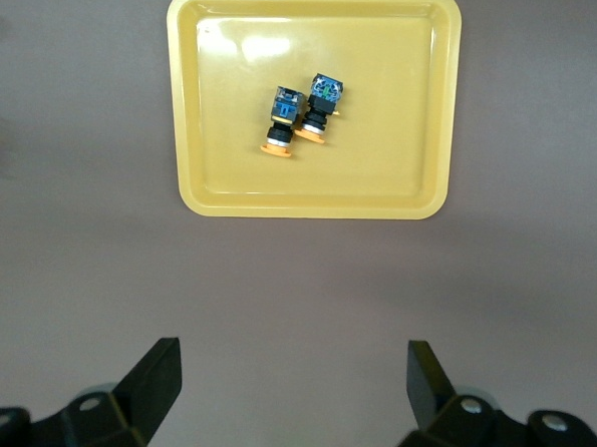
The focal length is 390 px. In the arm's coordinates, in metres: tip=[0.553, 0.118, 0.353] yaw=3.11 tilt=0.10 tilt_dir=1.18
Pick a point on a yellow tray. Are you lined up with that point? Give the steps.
Yellow tray: at (242, 41)
Spot straight below the gripper: (321, 199)
Offset right in the image ≈ -0.094 m
Offset up in the image ≈ 0.195 m
Image right, in the arm's axes = (cos(yaw), sin(yaw)) = (cos(3.11), sin(3.11)) = (-1.000, 0.032)
Image up, in the arm's axes = (-sin(yaw), cos(yaw)) = (-0.032, -1.000)
Move = offset right * image right + offset up * image up = -0.094 * (-1.000, 0.032) + 0.195 * (-0.032, -1.000) = (0.088, -0.198) m
Target = tip + move = (0.553, 0.118) + (0.088, -0.198) = (0.641, -0.080) m
Distance to move = sqrt(0.088^2 + (-0.198)^2) = 0.217 m
Lined up (within 0.02 m)? 0.217 >= 0.02, so no
